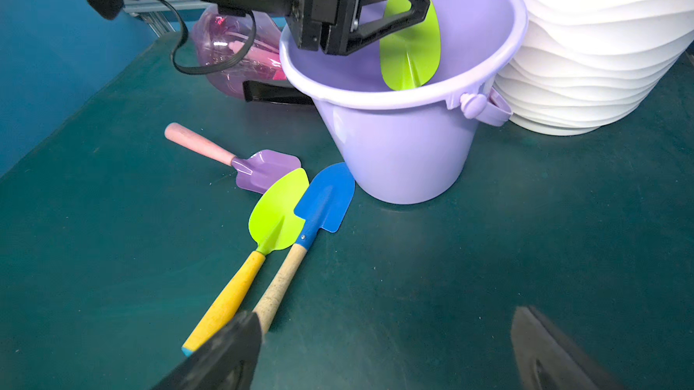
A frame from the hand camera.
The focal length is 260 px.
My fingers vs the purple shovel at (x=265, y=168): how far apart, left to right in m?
Should be 0.169 metres left.
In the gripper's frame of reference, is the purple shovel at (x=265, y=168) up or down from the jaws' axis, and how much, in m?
It's 0.066 metres down.
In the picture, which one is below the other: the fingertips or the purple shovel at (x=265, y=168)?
The fingertips appear below the purple shovel at (x=265, y=168) in the picture.
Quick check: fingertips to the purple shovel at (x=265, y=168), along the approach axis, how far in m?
Around 0.297 metres to go.
